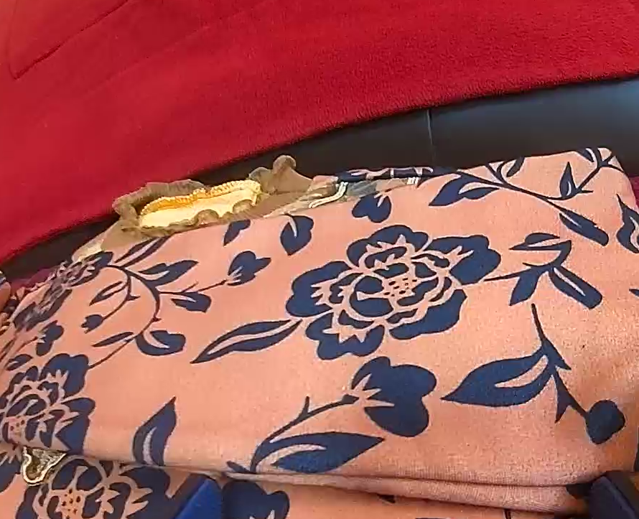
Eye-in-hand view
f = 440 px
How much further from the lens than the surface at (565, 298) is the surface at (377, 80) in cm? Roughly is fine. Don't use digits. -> twenty-one centimetres
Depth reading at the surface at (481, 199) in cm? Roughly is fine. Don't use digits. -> fifteen centimetres
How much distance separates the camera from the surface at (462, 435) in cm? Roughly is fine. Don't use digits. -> nine centimetres
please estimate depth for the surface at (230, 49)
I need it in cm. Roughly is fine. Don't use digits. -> thirty-five centimetres
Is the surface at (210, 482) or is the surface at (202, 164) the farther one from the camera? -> the surface at (202, 164)
